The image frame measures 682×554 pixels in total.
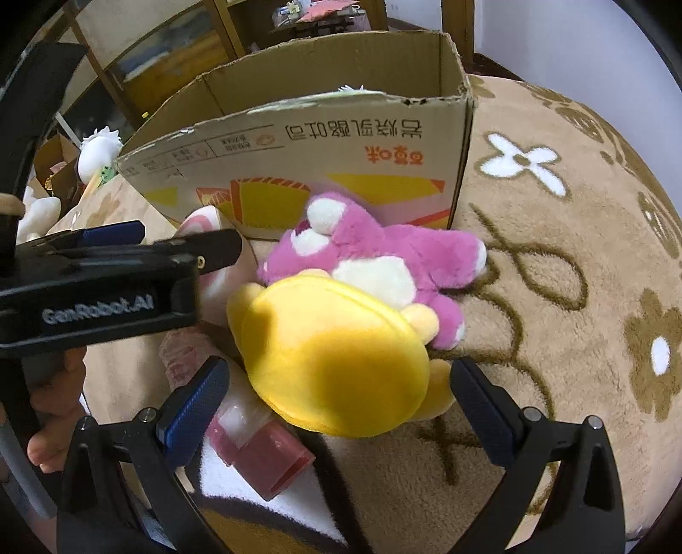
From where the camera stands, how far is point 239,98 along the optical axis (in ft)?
0.70

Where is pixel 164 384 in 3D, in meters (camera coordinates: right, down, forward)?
(-0.140, 0.081, 0.165)

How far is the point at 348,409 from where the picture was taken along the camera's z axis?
100mm

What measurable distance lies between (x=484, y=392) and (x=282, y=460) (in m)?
0.10

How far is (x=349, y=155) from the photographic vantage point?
10.4cm

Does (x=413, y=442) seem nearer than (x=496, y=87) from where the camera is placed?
Yes

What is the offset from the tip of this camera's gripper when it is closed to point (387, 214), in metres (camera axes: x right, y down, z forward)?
(0.024, -0.073, 0.007)

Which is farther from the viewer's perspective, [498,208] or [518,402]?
[498,208]

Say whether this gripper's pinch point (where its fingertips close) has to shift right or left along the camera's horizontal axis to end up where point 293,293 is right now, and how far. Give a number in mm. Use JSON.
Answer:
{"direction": "left", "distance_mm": 20}

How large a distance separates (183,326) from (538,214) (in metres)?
0.23

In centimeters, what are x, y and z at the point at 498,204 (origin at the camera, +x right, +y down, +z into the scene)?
(12.0, -6.0, 16.7)

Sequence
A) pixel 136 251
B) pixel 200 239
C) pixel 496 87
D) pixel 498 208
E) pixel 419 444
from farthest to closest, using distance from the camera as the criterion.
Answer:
pixel 496 87
pixel 498 208
pixel 419 444
pixel 200 239
pixel 136 251

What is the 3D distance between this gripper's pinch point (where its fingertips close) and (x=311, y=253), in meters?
0.05

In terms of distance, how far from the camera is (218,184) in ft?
0.46

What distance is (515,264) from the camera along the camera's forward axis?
147 mm

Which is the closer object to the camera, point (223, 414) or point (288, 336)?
point (288, 336)

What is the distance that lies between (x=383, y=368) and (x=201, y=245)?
0.291 feet

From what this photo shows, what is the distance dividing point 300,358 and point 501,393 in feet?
0.25

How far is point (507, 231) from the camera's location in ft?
0.51

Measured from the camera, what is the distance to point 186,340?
152mm

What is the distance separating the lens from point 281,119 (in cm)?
9.1

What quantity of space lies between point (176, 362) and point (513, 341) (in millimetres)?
217

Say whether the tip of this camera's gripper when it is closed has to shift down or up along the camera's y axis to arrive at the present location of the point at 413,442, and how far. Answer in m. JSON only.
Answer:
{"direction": "down", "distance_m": 0.051}

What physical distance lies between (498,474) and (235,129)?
0.741ft

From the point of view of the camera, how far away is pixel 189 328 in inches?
6.24

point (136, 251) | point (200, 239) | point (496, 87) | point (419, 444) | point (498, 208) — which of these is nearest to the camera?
point (136, 251)

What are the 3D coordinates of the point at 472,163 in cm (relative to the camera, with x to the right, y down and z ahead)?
(11.5, -10.4, 19.1)
